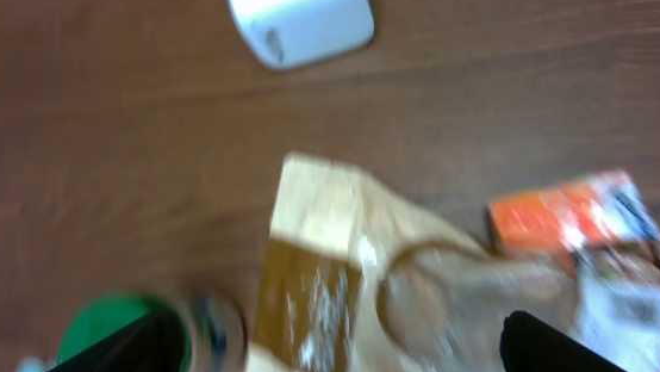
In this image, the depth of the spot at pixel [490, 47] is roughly 10.1 inches.
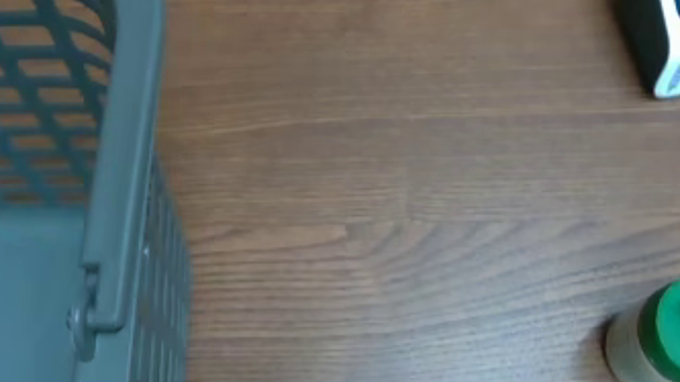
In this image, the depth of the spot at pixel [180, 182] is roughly 20.2 inches.
